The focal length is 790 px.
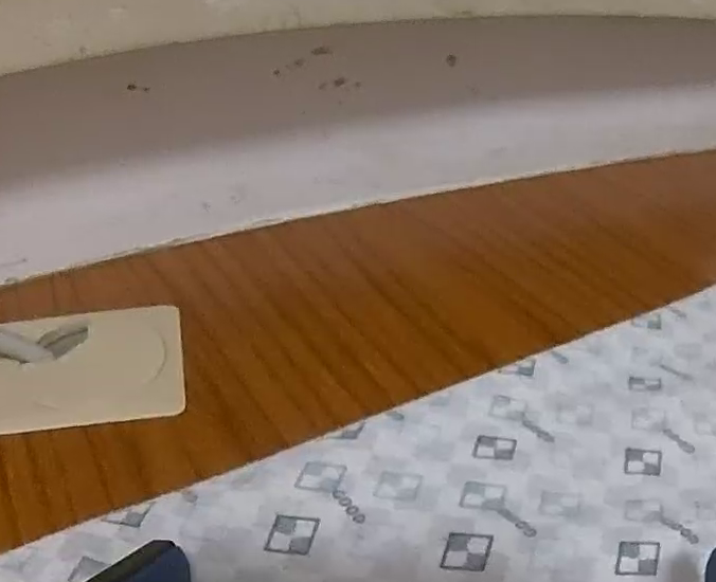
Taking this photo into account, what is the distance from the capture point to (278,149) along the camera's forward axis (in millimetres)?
299

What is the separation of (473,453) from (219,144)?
0.512 feet

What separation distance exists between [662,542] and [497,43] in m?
0.229

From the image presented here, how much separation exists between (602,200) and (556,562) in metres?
0.223

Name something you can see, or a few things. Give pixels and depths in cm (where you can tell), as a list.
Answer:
- cream window sill (221, 4)
- cream square cable plate (78, 375)
- brown wooden tabletop (454, 311): 26.2 cm

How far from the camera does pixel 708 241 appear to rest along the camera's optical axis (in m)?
0.317

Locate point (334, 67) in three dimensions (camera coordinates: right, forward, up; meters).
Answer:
(-0.010, 0.296, 0.085)

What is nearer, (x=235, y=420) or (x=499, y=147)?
(x=235, y=420)

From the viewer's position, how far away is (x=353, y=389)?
8.89 inches

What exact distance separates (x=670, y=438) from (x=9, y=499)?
6.74 inches

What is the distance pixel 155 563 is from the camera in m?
0.125

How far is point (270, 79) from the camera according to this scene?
28.6 cm

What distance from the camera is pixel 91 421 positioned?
0.690 ft

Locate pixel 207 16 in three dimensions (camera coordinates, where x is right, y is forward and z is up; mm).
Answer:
(-45, 222, 81)

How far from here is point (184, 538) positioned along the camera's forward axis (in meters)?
0.165

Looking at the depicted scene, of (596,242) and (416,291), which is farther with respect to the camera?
(596,242)

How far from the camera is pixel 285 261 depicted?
0.287 metres

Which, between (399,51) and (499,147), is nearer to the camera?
(399,51)
